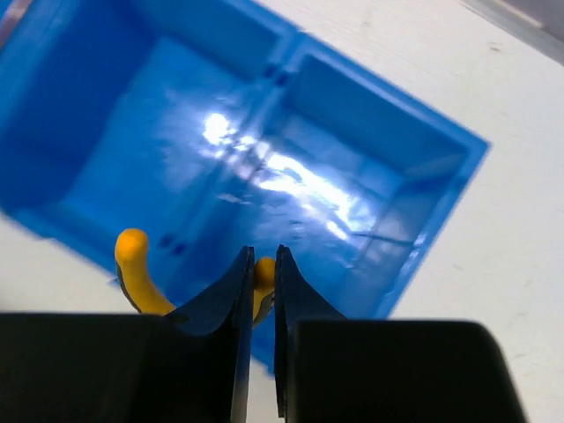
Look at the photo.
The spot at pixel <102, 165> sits 335 mm from the camera.
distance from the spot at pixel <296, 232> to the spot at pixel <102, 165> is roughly 200 mm
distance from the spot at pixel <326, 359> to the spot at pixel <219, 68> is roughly 349 mm
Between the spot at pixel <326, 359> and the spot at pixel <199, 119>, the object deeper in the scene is the spot at pixel <199, 119>.
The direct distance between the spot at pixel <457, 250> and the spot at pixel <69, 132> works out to 375 mm.
